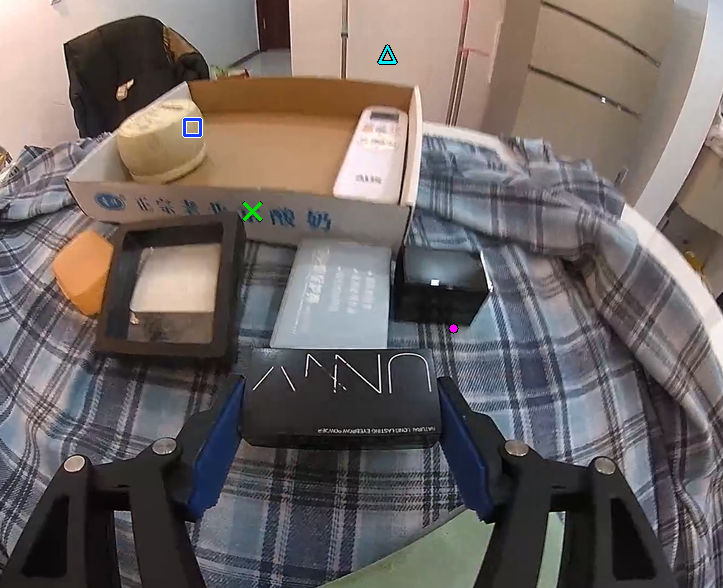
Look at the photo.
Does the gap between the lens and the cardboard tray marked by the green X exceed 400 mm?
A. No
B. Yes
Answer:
A
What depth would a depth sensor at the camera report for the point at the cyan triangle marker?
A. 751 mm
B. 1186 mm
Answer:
B
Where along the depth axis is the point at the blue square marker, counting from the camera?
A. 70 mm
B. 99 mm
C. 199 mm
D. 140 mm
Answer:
C
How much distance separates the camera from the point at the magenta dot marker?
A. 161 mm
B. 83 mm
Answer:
A
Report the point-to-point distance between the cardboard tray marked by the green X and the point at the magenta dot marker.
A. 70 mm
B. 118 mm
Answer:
B
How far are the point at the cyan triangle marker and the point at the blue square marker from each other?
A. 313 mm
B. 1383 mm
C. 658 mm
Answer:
B
